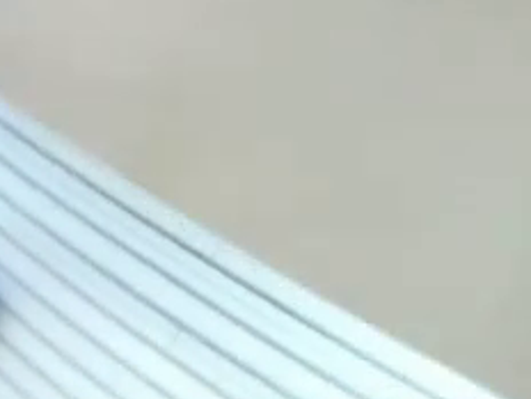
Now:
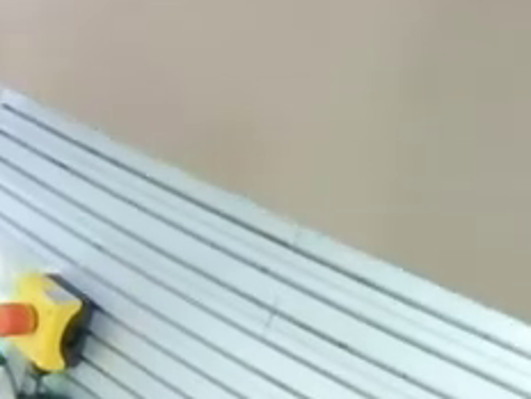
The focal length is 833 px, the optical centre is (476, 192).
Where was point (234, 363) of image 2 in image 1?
[134, 374]
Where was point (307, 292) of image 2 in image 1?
[221, 311]
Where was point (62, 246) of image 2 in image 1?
out of view
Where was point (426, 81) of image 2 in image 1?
[394, 115]
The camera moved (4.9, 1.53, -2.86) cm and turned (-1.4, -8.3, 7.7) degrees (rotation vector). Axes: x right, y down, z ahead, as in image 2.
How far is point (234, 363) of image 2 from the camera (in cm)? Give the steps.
Same point in image 1: (134, 374)
Lens distortion: too large to triangulate
Depth by eye ≈ 75.0 cm
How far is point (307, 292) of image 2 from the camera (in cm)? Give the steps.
Same point in image 1: (221, 311)
Lens distortion: too large to triangulate
Depth by eye ≈ 72.3 cm
